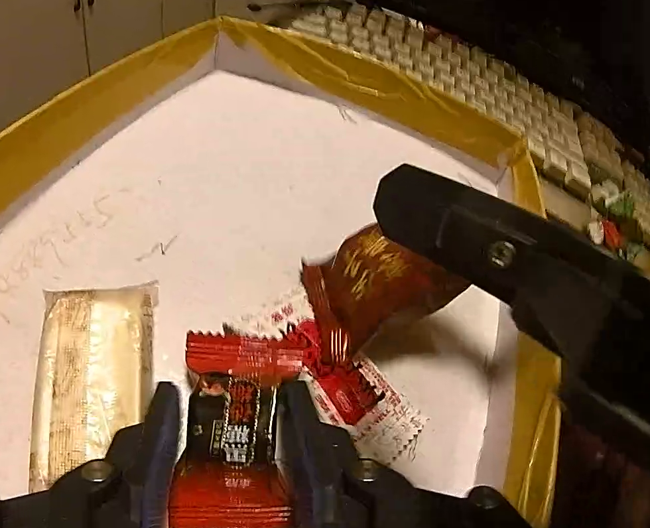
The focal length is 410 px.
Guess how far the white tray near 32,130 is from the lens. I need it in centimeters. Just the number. 13.7
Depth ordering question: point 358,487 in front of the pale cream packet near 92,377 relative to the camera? Yes
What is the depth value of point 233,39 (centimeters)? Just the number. 25.4
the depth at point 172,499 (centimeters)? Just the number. 9.6
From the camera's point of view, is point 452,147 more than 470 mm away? No
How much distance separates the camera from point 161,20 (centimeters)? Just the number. 111.2
